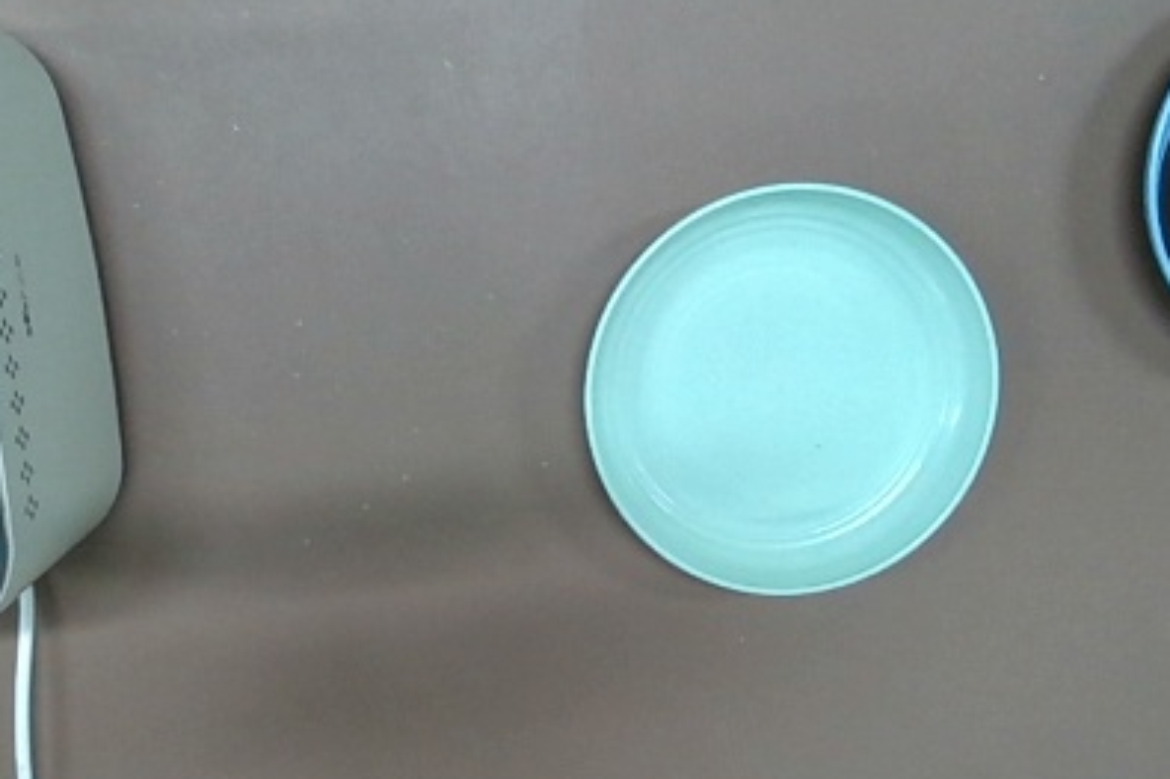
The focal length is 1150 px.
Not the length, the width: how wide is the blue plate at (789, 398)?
around 19.7 cm
